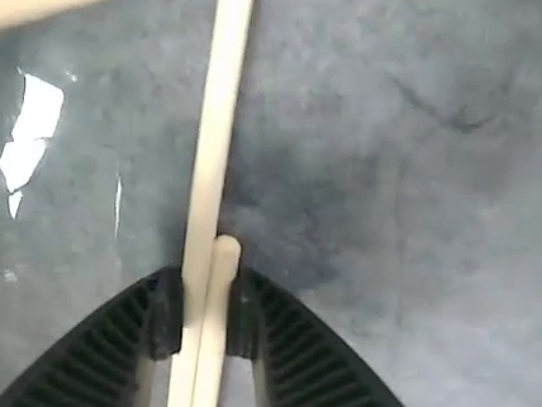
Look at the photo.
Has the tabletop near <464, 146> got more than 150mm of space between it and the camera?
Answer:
No.
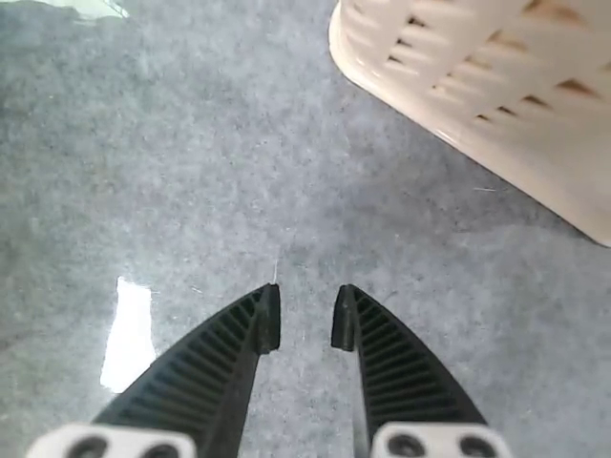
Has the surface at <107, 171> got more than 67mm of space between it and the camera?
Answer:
Yes.
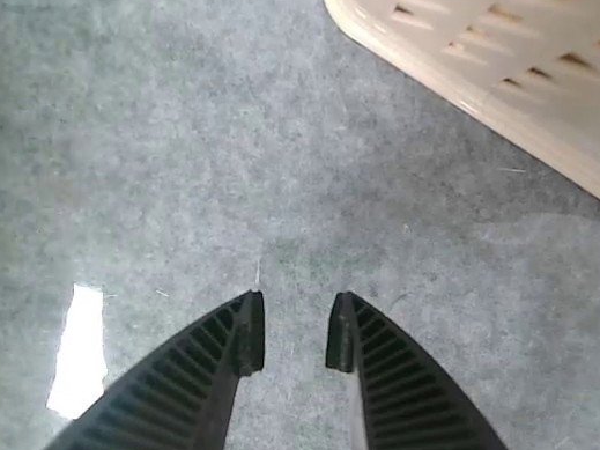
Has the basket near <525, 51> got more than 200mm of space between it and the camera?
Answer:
No.
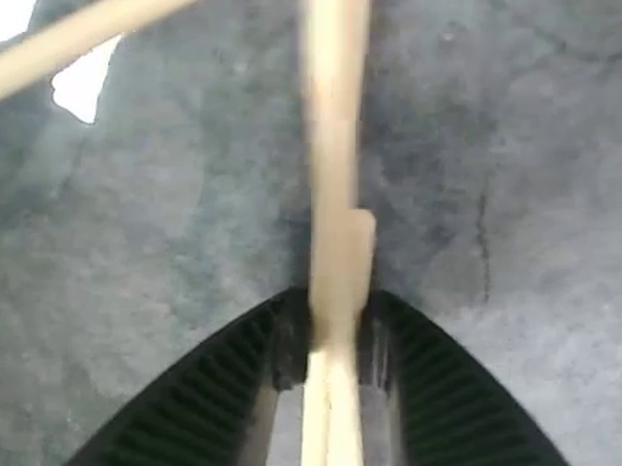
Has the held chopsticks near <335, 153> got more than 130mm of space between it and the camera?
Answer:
No.
